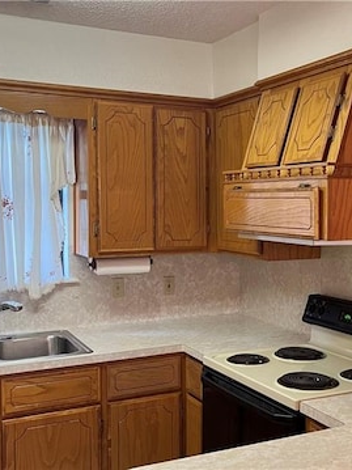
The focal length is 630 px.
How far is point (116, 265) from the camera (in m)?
3.36
